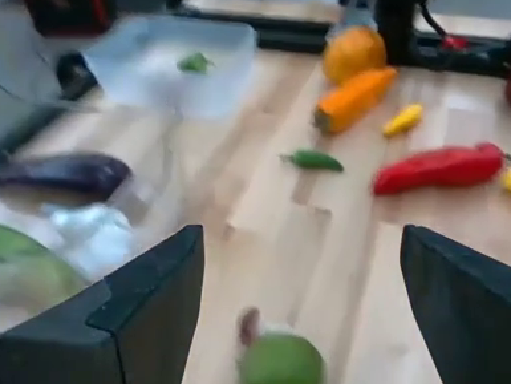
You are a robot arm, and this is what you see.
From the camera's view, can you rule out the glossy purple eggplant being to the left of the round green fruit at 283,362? no
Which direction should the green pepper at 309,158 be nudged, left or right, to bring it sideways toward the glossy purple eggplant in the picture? left
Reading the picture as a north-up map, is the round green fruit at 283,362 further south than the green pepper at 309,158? yes
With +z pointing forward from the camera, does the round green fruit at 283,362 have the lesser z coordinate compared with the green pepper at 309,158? yes
